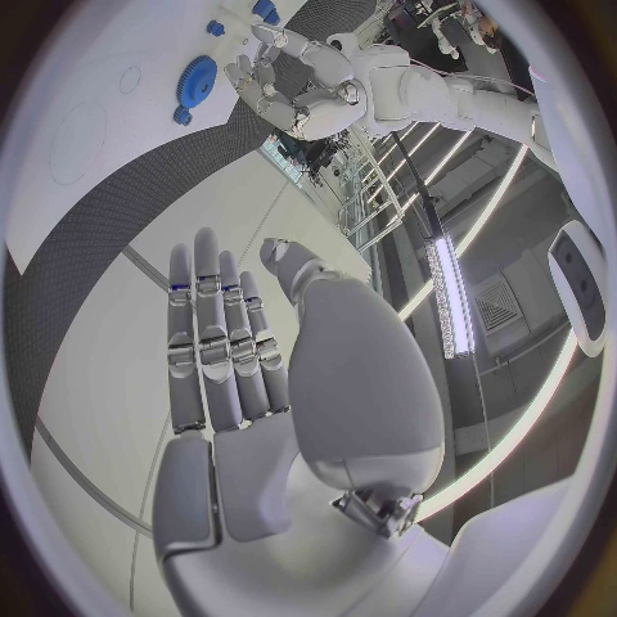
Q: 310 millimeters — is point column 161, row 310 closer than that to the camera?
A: no
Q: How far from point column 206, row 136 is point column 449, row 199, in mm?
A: ~3330 millimeters
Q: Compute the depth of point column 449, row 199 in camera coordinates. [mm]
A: ~2019 millimeters
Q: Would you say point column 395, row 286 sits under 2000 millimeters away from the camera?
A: no
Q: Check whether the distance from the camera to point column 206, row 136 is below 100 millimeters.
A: no
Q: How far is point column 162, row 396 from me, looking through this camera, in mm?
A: ~732 millimeters
